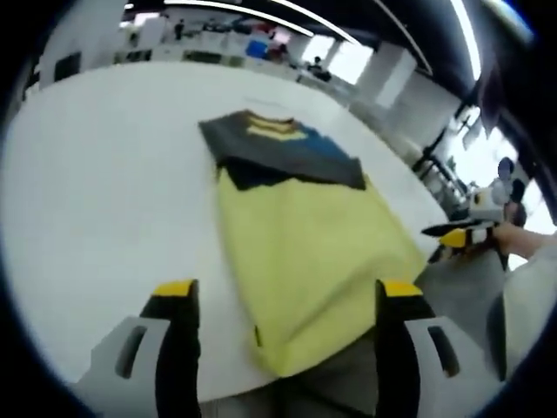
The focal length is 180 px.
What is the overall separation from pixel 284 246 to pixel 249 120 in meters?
0.283

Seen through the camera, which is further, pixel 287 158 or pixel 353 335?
pixel 287 158

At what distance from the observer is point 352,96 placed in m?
2.351

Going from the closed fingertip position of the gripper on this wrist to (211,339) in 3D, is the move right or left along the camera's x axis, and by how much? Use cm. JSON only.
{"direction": "left", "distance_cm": 5.5}

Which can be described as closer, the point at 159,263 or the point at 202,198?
the point at 159,263

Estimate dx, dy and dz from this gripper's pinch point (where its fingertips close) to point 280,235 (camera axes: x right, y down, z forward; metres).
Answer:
(-0.003, -0.017, 0.069)

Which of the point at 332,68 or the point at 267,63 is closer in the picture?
the point at 267,63

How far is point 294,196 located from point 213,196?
0.345 ft

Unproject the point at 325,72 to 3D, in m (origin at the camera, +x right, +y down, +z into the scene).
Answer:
(0.662, -2.223, 2.532)

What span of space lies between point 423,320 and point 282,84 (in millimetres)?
1039

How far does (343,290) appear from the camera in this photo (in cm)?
17.6

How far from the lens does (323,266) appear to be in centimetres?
18.7

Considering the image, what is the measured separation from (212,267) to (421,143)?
208.08 inches

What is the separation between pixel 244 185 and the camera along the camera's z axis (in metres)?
0.221

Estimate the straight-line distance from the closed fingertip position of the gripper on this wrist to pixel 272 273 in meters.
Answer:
0.037

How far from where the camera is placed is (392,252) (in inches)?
10.03

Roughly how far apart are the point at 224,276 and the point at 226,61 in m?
3.345

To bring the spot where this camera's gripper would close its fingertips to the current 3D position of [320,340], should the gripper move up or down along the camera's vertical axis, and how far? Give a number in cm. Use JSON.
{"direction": "down", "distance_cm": 7.5}

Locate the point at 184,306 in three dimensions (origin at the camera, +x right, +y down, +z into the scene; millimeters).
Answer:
(-48, 49, 69)

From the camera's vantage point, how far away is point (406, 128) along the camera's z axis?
3936 millimetres

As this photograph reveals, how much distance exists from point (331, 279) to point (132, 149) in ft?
1.017

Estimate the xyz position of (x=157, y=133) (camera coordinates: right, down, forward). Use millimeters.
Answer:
(-207, -113, 231)

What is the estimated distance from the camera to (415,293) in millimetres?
74

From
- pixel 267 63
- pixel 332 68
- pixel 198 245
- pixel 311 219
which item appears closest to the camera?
pixel 198 245

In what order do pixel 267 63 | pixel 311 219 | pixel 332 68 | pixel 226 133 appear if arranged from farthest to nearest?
pixel 332 68, pixel 267 63, pixel 226 133, pixel 311 219

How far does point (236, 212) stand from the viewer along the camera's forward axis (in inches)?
7.29

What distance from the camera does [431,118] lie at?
3286 millimetres
